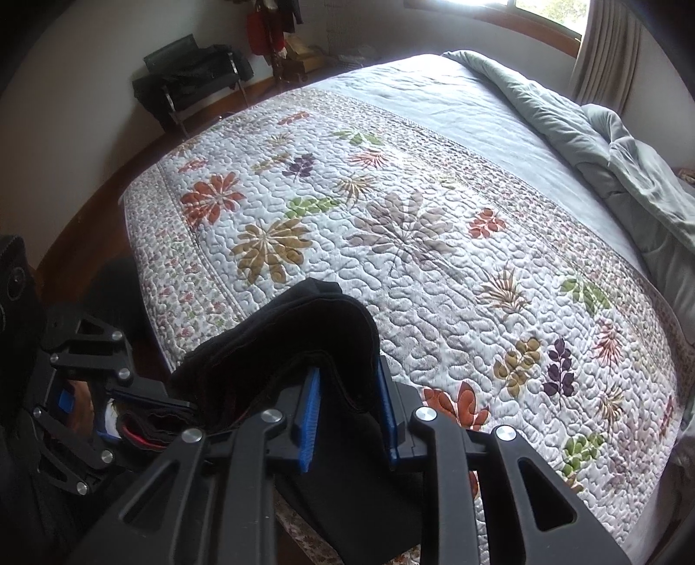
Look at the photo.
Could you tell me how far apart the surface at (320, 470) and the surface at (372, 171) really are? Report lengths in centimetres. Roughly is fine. The estimated distance from the surface at (372, 171) to the surface at (320, 470) is 52 centimeters.
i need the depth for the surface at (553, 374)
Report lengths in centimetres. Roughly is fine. The scene depth at the surface at (553, 374) is 28 centimeters.
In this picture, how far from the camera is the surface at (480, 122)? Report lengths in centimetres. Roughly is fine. The estimated depth of the surface at (480, 122) from the camera is 64 centimeters.
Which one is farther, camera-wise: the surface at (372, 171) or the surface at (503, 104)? Comparing how far the surface at (372, 171) and the surface at (503, 104) are from the camera, the farther is the surface at (503, 104).
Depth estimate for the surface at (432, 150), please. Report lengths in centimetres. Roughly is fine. In camera coordinates, the surface at (432, 150) has a depth of 56 centimeters.
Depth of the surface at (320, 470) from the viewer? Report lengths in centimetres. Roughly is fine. The z-distance from the camera to the surface at (320, 470) is 26 centimeters.
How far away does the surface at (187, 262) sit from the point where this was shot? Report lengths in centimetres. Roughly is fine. The camera's distance to the surface at (187, 262) comes out to 43 centimeters.
